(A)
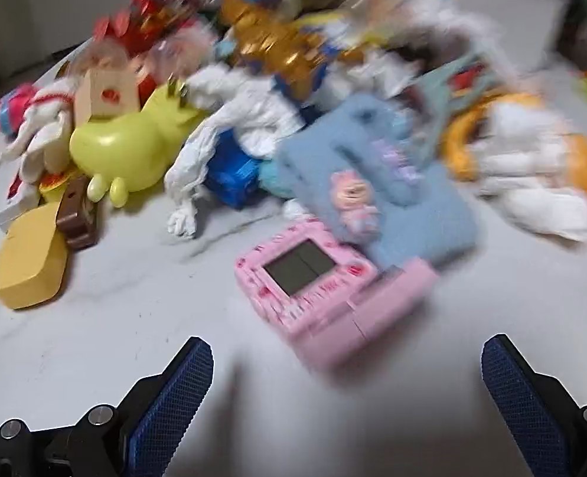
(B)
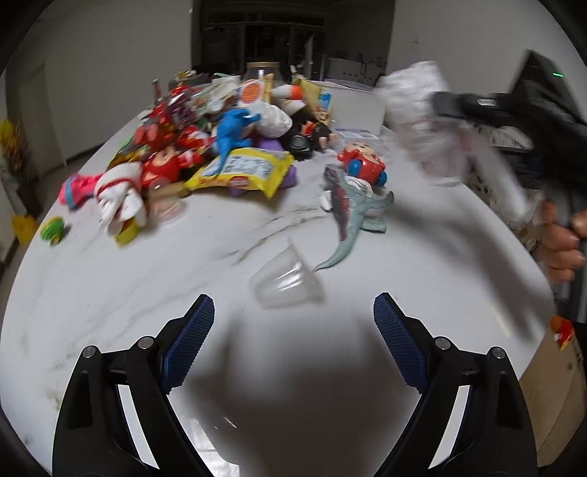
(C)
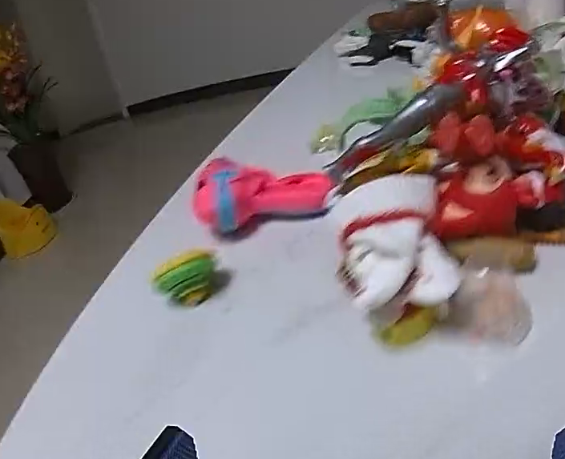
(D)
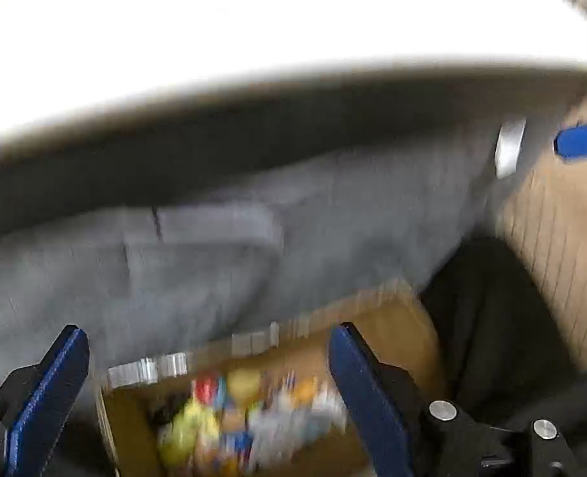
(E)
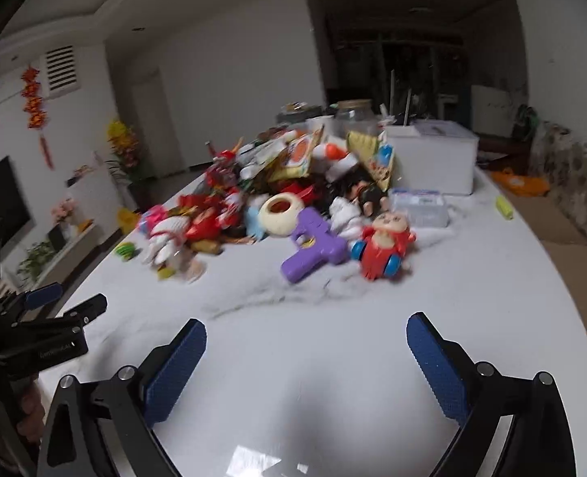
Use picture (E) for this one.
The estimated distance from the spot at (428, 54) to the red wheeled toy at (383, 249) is 5487 millimetres.
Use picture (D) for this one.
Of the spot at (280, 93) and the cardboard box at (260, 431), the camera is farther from the cardboard box at (260, 431).
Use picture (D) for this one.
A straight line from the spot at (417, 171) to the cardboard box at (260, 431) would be 570 millimetres long.
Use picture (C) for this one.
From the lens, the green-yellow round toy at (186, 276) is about 313 millimetres away.
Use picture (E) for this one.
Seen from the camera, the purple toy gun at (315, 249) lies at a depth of 277 millimetres.
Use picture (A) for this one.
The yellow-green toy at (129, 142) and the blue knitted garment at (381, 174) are 134 millimetres apart.
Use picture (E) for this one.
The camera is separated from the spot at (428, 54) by 3383 millimetres.
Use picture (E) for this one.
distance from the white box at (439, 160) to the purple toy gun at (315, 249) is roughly 260 millimetres
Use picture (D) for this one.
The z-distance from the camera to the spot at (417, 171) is 266 millimetres.
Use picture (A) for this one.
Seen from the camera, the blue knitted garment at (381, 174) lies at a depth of 139 millimetres.
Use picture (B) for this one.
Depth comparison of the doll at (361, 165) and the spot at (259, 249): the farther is the doll at (361, 165).
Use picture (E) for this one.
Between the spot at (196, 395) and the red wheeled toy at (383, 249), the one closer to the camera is the spot at (196, 395).
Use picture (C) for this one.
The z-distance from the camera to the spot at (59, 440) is 256 millimetres.
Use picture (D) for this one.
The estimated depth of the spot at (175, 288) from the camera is 246 millimetres.
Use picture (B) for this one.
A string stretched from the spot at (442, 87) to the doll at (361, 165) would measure 151 millimetres.
